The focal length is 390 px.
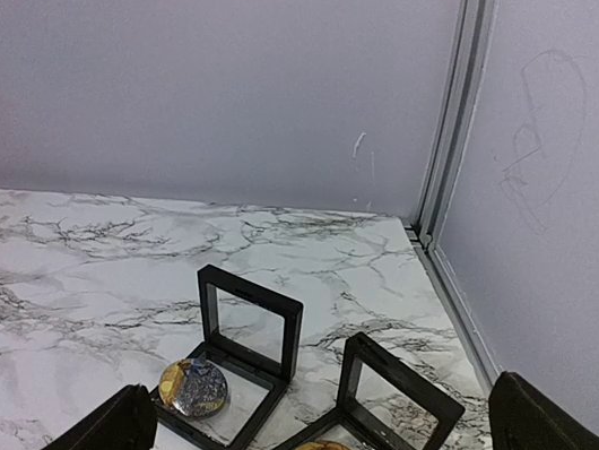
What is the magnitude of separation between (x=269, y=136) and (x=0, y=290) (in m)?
0.343

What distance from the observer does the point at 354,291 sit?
352mm

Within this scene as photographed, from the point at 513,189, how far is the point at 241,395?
30.3cm

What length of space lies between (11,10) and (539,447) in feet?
2.021

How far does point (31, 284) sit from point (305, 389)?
26.2 centimetres

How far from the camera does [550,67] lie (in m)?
0.273

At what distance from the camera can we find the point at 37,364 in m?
0.227

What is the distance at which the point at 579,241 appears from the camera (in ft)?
0.789

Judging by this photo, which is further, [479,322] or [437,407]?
[479,322]

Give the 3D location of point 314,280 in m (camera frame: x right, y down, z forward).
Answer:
(0.014, 0.052, 0.359)

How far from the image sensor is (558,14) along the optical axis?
0.253m

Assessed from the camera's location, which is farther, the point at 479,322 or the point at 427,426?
the point at 479,322

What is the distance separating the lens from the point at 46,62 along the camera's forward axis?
39.9 centimetres

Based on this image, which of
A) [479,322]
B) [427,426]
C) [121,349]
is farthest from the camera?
[479,322]

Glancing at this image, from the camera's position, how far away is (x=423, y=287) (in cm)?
36.4

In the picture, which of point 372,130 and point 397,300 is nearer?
point 397,300

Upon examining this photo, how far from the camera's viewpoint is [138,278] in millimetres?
333

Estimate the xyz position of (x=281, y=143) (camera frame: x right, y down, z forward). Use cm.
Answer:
(-2.1, -9.9, 46.7)

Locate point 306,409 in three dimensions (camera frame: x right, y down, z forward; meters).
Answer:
(0.004, 0.120, 0.235)

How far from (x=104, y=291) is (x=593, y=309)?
1.279 ft

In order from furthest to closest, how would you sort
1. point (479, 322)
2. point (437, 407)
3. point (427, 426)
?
point (479, 322), point (427, 426), point (437, 407)

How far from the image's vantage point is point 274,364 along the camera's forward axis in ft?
0.827

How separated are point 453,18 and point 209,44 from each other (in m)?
0.290
